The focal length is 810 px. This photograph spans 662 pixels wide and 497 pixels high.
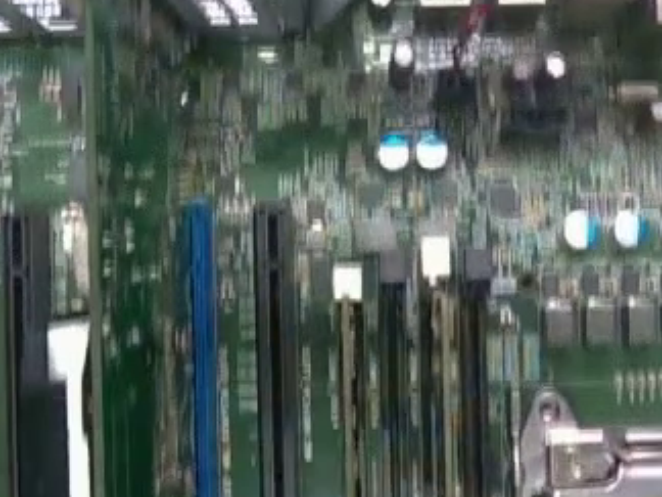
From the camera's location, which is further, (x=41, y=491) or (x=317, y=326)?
(x=317, y=326)

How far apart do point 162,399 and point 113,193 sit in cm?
4.7

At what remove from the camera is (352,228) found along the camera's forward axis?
20.5cm

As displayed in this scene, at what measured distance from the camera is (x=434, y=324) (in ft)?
0.657

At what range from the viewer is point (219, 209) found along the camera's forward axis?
208 mm

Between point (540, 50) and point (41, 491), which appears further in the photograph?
point (540, 50)

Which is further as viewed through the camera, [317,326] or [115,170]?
[317,326]

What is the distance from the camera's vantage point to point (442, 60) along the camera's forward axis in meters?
0.203

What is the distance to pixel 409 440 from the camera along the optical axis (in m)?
0.201

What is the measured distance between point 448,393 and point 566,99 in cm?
8.0

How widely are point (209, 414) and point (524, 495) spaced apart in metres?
0.081

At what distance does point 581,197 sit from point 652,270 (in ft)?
0.086

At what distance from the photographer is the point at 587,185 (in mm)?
201

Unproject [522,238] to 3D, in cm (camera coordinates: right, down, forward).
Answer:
(4.9, -0.3, 20.2)

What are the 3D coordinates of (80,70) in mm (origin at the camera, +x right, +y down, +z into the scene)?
(-63, -45, 211)

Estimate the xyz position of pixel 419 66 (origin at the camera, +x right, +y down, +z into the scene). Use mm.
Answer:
(23, -46, 204)

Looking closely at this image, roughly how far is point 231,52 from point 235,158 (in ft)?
0.089

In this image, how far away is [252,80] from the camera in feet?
0.682

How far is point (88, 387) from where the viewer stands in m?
0.140

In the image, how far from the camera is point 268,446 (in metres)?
0.203

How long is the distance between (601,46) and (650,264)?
0.188ft
